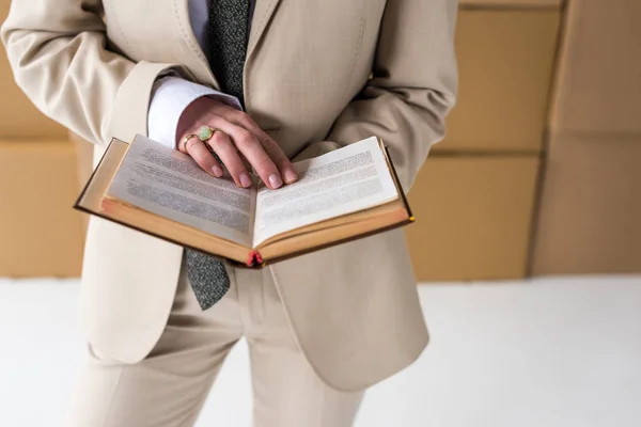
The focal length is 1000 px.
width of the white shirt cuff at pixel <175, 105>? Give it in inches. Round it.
3
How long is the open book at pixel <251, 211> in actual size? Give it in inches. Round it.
11
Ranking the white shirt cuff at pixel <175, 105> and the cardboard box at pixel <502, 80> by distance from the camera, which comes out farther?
cardboard box
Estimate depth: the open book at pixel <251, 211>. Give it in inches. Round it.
36
